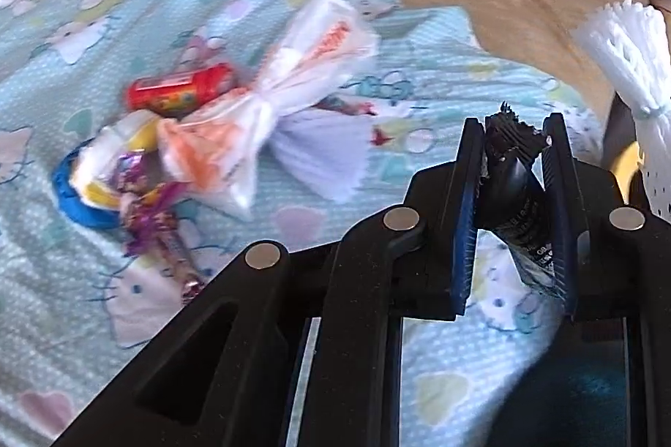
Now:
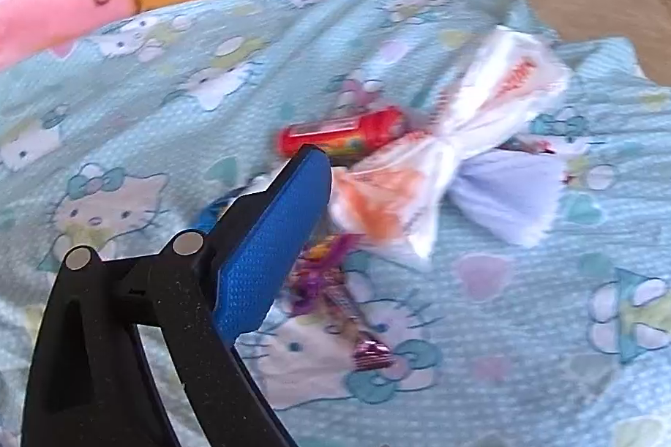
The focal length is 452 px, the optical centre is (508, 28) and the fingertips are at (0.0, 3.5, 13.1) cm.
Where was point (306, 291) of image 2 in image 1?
[139, 233]
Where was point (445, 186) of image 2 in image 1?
[263, 141]
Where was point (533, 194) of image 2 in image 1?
[344, 152]
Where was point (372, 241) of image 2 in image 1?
[197, 189]
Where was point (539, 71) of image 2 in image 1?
[352, 36]
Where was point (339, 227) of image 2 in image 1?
[170, 176]
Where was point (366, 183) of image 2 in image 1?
[193, 134]
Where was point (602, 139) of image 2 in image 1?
[425, 104]
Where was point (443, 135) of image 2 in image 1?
[261, 92]
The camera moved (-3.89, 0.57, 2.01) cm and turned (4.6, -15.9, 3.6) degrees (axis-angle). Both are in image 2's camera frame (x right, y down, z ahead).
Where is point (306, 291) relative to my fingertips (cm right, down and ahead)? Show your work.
Match in image 1: (139, 233)
Lens distortion: too large to triangulate
Depth by eye ≈ 19.3 cm
Right of the camera ≈ -10.7 cm
Down from the camera ≈ 14.0 cm
From the fingertips = (right, down, depth) − fingertips = (-10.7, 14.0, 19.3) − (0.0, 3.5, 13.1) = (-10.7, 10.5, 6.2) cm
Between the fingers? no
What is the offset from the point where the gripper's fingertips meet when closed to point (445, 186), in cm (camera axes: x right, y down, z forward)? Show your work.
Match in image 1: (263, 141)
Lens distortion: too large to triangulate
Depth by eye ≈ 24.9 cm
Right of the camera ≈ -3.6 cm
Down from the camera ≈ 9.2 cm
From the fingertips = (right, down, depth) − fingertips = (-3.6, 9.2, 24.9) − (0.0, 3.5, 13.1) = (-3.6, 5.7, 11.8) cm
Between the fingers? no
